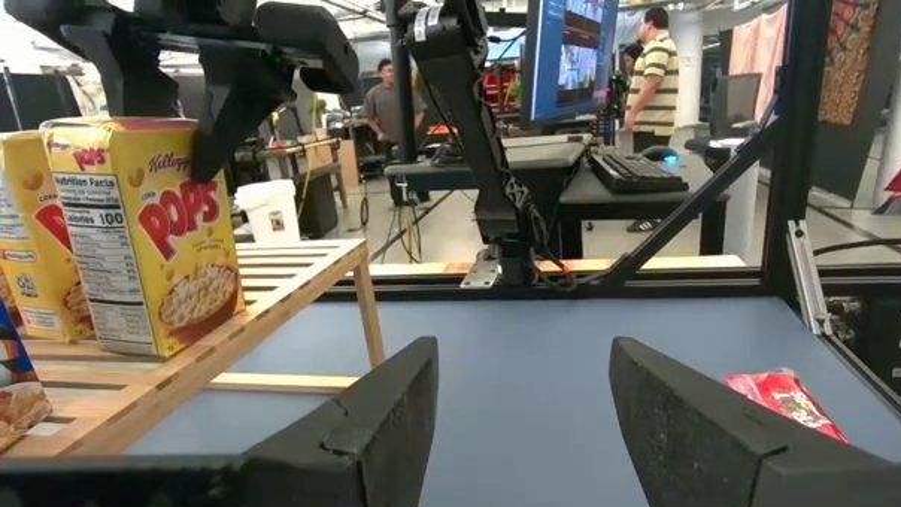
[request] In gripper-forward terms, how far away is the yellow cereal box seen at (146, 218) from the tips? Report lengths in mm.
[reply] That'd be 154 millimeters.
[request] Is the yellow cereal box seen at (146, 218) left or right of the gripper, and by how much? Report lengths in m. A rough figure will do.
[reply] 0.19 meters to the left, approximately.
